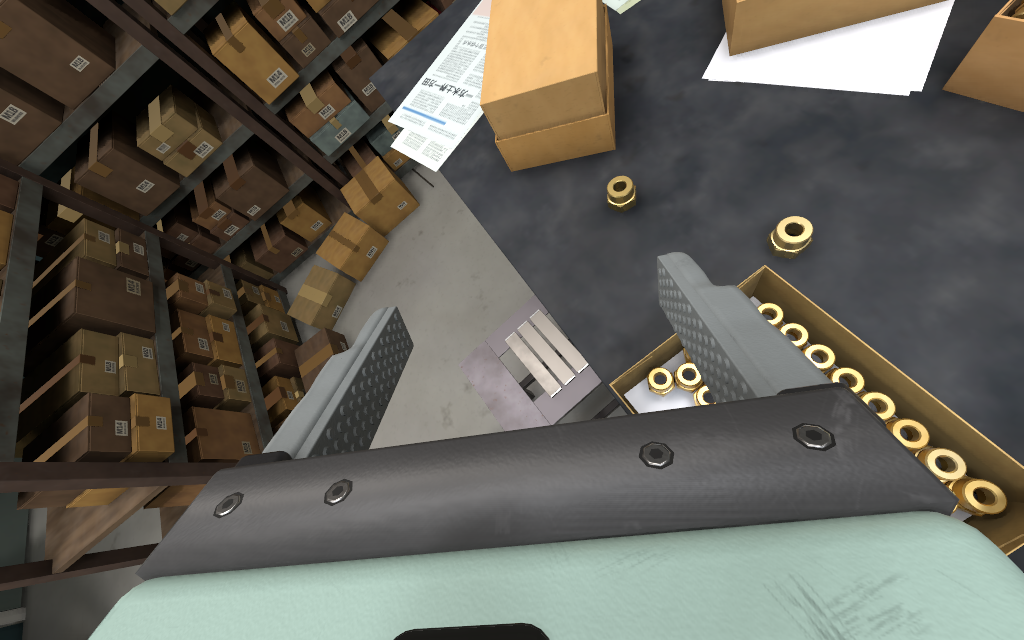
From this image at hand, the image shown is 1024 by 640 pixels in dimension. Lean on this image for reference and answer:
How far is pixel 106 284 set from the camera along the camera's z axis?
1.008 meters

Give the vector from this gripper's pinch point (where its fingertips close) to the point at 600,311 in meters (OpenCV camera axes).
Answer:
(0.079, -0.002, 0.222)

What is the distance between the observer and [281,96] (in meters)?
1.244

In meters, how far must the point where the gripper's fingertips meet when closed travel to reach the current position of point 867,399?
0.242

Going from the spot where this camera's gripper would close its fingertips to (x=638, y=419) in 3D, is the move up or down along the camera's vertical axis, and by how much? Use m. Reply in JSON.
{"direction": "down", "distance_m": 0.022}

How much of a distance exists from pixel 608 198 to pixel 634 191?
0.083ft

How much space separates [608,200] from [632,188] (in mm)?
26

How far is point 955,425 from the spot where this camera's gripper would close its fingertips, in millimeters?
256

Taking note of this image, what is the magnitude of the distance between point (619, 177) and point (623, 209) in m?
0.031

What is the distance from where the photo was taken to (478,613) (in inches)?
1.73

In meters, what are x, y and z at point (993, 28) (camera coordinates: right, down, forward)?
(0.342, -0.207, 0.279)

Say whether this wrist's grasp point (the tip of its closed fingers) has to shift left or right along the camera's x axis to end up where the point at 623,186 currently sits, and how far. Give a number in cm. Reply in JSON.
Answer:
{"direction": "right", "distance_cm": 10.6}

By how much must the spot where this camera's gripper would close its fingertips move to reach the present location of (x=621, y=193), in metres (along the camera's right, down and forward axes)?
(0.101, -0.116, 0.227)

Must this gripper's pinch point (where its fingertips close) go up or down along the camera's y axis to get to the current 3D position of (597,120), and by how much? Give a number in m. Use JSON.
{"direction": "up", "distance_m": 0.193}

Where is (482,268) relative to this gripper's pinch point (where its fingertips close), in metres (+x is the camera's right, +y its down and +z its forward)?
(-0.109, -0.175, 1.231)

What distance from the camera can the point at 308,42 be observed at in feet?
3.861

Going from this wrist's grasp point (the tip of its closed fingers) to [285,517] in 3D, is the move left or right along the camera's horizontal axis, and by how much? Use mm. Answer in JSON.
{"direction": "left", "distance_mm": 41}

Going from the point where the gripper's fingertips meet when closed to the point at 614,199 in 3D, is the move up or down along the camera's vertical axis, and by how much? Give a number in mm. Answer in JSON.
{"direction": "up", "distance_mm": 112}

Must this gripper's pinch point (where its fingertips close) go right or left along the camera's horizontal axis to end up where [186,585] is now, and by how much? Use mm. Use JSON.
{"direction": "left", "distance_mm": 51}

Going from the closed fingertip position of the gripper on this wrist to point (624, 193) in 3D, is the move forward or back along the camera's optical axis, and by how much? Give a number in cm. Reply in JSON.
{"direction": "forward", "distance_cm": 22.6}
